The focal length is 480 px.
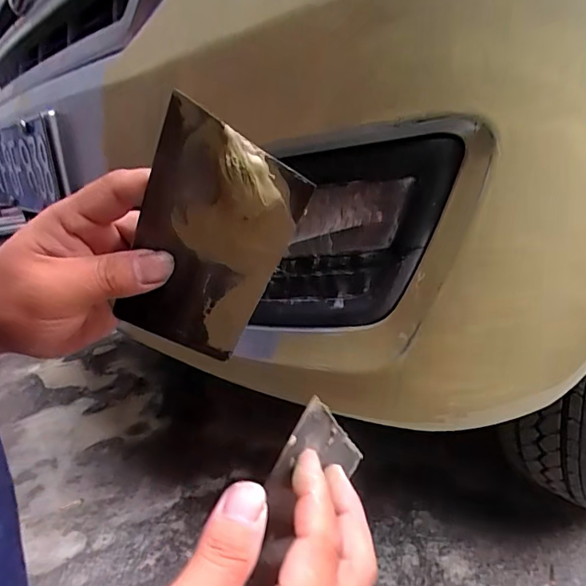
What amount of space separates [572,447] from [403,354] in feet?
1.000

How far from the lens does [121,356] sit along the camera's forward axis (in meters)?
1.551

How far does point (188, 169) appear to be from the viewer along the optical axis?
225 millimetres

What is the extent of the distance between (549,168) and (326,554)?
324 mm

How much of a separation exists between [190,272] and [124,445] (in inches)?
38.40

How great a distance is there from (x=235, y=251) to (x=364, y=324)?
229mm

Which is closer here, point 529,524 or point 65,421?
point 529,524

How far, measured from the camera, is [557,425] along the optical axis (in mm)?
581

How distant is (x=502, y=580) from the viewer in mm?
669

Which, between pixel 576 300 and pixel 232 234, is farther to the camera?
pixel 576 300

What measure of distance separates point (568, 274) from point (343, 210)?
8.06 inches

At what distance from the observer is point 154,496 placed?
91.6cm

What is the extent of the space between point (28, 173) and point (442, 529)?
2.820ft

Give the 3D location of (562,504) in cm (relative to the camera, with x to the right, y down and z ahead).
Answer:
(42.9, 33.6, 77.2)

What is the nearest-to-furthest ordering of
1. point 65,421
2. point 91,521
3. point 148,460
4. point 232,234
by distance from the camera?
1. point 232,234
2. point 91,521
3. point 148,460
4. point 65,421

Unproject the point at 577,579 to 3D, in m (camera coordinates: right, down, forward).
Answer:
(0.388, 0.390, 0.660)

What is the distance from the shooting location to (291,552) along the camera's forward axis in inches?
7.65

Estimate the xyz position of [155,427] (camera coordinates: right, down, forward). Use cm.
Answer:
(-33.0, 32.3, 116.2)

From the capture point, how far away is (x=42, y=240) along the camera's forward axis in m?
0.241

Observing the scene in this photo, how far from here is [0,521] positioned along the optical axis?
1.614ft

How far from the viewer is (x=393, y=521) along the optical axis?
0.798 meters

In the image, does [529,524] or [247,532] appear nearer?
[247,532]

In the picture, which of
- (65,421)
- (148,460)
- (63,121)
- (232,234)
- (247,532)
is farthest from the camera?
(65,421)
